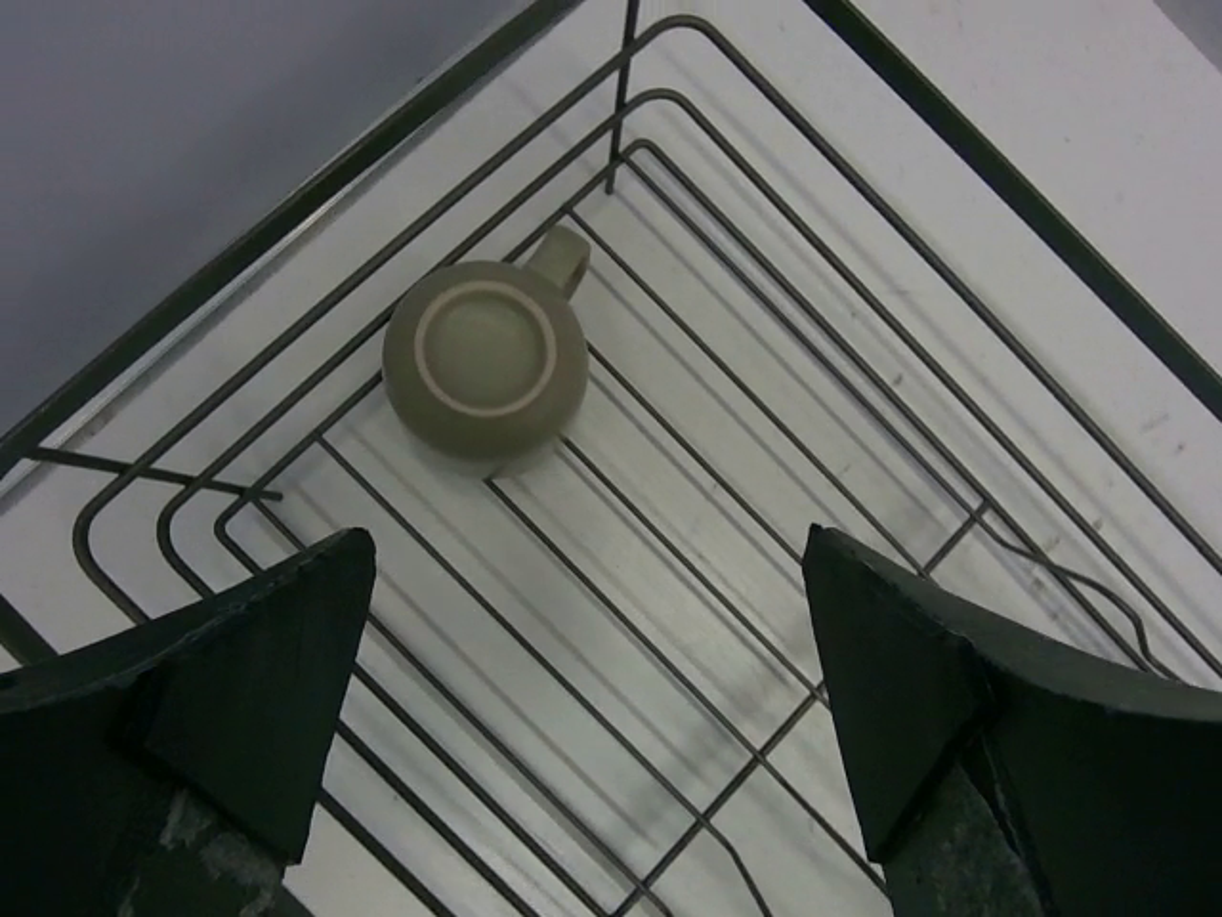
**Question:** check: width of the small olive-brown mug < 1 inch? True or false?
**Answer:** False.

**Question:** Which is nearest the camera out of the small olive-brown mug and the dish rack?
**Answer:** The small olive-brown mug.

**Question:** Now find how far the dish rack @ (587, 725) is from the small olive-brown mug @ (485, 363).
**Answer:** 5.7 inches.

